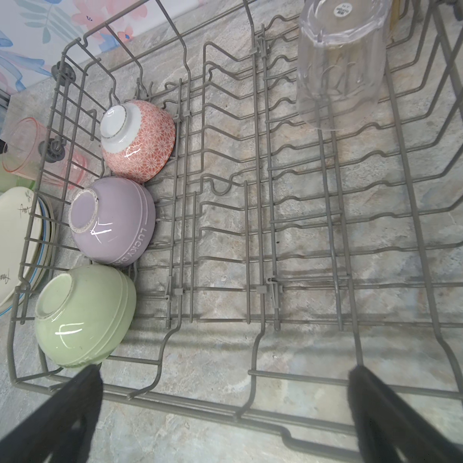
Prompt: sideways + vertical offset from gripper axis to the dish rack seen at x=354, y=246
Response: 12.5 cm right; 3.5 cm down.

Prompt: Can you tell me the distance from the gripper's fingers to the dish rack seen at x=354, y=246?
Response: Roughly 19.9 cm.

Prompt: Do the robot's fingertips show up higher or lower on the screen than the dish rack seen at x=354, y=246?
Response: Lower.

